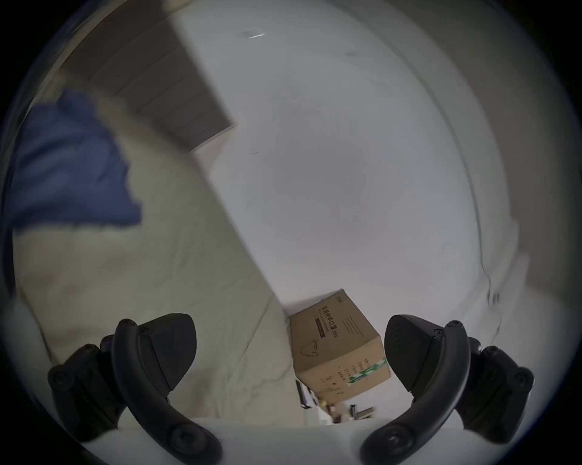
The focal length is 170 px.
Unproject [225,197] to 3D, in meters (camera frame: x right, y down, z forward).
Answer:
(-0.412, -0.225, 1.018)

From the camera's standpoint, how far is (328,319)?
1057mm

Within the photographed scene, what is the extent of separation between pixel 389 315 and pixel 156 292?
169.9 cm

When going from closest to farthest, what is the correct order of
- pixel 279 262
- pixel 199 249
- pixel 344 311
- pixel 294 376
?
pixel 199 249, pixel 294 376, pixel 344 311, pixel 279 262

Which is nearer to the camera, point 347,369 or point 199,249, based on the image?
point 199,249

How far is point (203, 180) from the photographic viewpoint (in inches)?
29.99

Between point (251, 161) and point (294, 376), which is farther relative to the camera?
point (251, 161)

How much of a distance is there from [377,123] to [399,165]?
407 mm

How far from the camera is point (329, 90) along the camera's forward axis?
42.69 inches

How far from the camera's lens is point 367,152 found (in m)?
1.16

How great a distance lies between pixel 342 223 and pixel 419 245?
0.79 meters

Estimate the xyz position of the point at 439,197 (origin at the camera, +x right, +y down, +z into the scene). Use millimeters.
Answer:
(1406, -336, 1210)

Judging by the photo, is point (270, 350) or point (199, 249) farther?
point (270, 350)

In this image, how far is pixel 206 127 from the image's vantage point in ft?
2.92

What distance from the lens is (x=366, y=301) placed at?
129.4cm

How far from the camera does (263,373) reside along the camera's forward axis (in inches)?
18.56

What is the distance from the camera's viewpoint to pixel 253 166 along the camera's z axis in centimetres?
115.0

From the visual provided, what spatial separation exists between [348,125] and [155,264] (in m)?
1.44

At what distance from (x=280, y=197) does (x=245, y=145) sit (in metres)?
0.47

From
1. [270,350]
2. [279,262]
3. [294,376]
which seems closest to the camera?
[270,350]

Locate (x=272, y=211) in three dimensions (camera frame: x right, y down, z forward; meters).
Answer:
(-0.128, -0.153, 1.193)

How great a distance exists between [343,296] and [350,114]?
57.26 inches

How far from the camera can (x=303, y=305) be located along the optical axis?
1.27m
